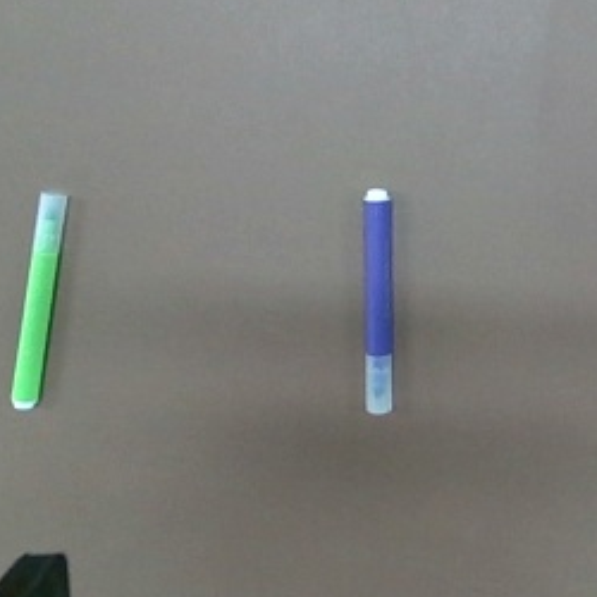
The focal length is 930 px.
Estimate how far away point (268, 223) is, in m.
0.55
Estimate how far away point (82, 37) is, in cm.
53.6
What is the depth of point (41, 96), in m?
0.54
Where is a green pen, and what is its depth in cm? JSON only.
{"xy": [53, 204], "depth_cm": 54.5}
